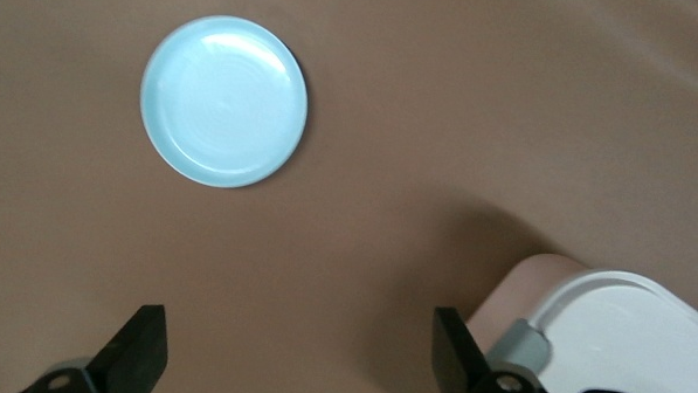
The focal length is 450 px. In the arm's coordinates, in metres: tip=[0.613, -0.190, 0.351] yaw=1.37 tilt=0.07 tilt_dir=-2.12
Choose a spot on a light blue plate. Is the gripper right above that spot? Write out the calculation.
Light blue plate: pixel (223, 85)
Going straight down, the gripper lands at: (340, 195)
Gap right in the image ≈ -0.128 m
Gap up in the image ≈ 0.126 m
Image right, in the arm's axes = (cos(yaw), sin(yaw)) = (cos(1.37), sin(1.37)) = (0.199, 0.980)
Image up, in the arm's axes = (-sin(yaw), cos(yaw)) = (-0.980, 0.199)
Move = gap right × image right + gap up × image up = -0.128 × (0.199, 0.980) + 0.126 × (-0.980, 0.199) = (-0.149, -0.100) m
Target = tip + move = (0.613, -0.190) + (-0.149, -0.100) = (0.464, -0.290) m
Length of the move = √((-0.149)² + (-0.100)²) = 0.179 m
Lined up (within 0.02 m)? 0.179 ≥ 0.02, so no
